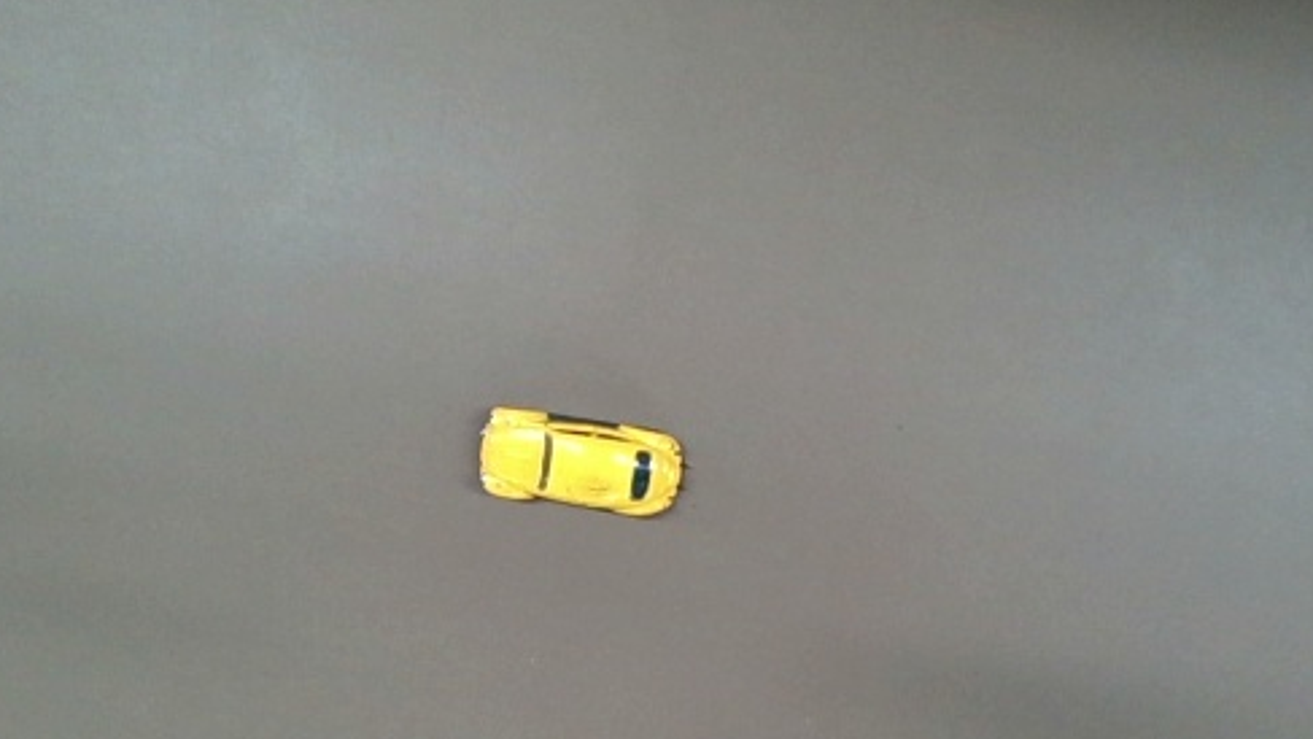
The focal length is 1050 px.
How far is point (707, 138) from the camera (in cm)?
54.8
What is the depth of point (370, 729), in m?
0.597
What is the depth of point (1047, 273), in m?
0.552
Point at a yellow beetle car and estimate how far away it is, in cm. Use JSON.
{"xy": [535, 457], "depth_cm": 54.0}
